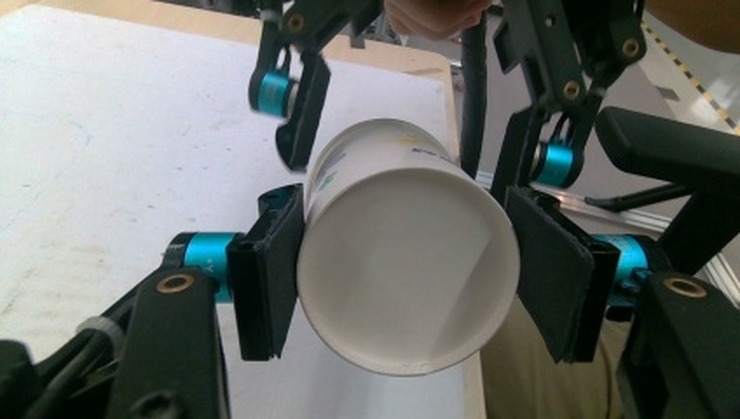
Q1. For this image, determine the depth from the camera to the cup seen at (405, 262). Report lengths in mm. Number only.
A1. 89

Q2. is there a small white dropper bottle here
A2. no

